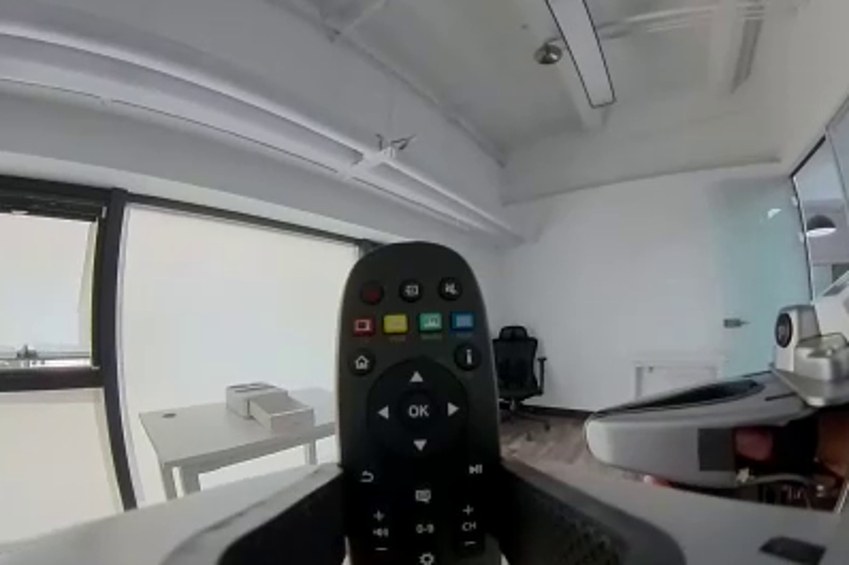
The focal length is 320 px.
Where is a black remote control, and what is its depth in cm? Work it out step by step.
Position in the image: (417, 359)
Endpoints: (339, 445), (497, 437)
Apparent size = √((497 − 339)² + (445 − 437)²) = 158 px
Physical size ≈ 4.7 cm
Depth = focal length × physical size ÷ apparent size = 320 × 4.7 ÷ 158 = 9.5 cm
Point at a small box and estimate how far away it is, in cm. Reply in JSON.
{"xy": [235, 397], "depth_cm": 117.8}
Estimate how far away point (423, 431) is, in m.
0.09
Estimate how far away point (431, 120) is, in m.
2.62
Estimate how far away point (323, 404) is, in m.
1.39
